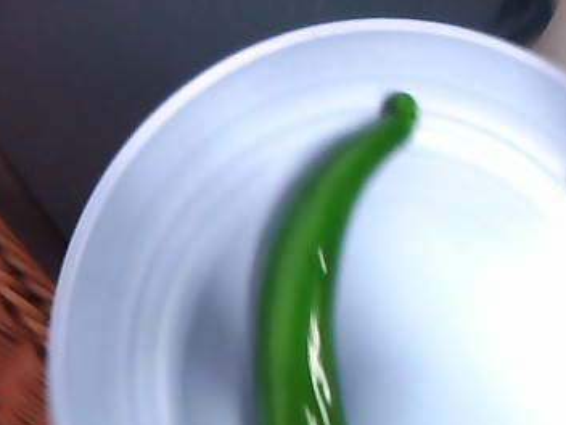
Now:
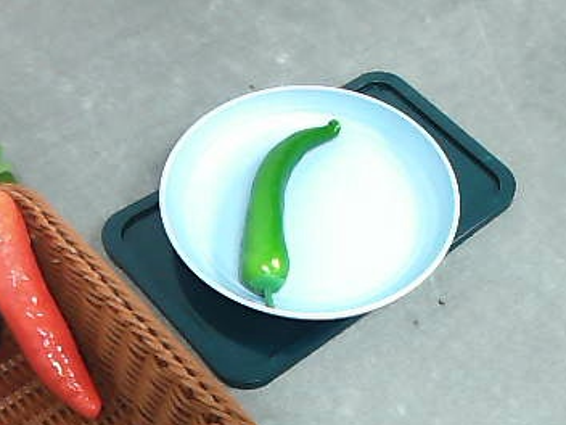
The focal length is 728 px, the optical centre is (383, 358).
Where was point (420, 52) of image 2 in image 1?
out of view
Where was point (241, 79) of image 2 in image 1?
out of view
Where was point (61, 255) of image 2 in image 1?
out of view
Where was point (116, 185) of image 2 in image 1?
out of view
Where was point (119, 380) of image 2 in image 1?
out of view
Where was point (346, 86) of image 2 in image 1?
out of view
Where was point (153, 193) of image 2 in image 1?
out of view
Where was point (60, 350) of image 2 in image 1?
out of view
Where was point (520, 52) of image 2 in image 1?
out of view
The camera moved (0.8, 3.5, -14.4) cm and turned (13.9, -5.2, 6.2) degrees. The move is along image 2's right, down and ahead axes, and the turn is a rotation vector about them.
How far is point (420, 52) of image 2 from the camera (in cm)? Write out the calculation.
In image 1: out of view, so can't triangulate
Depth ≈ 61.2 cm
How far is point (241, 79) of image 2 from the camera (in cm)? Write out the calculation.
In image 1: out of view, so can't triangulate
Depth ≈ 57.8 cm
